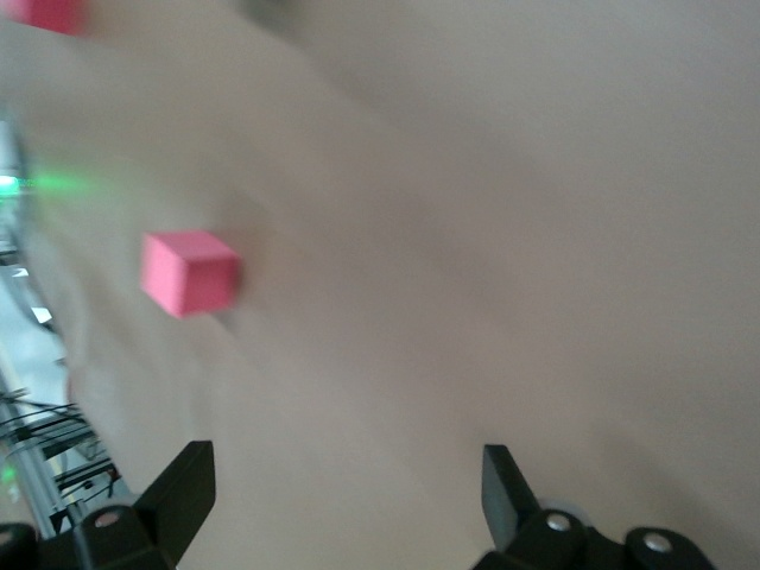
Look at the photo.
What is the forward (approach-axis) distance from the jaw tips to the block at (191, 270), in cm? 23.6 cm
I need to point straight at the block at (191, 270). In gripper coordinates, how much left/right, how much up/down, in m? left: 0.150 m, up: 0.047 m
